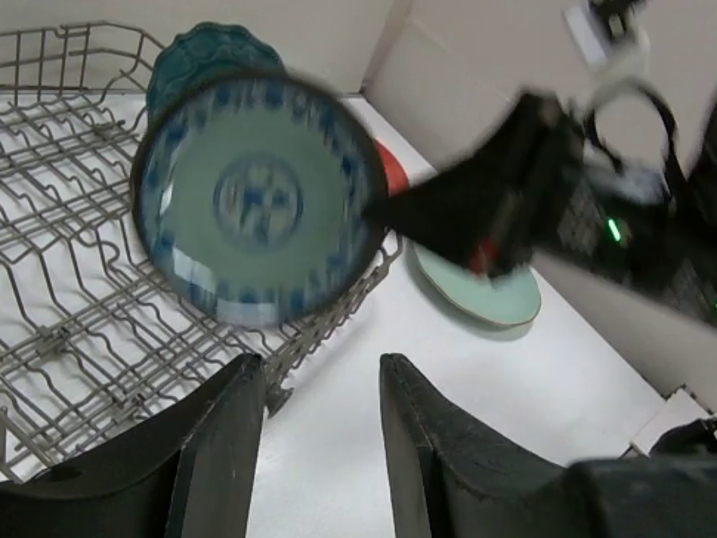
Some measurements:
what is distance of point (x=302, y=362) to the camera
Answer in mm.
Somewhere near 566 mm.

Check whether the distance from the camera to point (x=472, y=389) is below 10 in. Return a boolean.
false

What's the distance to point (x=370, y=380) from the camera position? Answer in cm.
Estimated at 58.7 cm.

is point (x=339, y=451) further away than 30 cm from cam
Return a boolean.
true

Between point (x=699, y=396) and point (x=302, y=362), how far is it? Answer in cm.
About 60.1 cm.

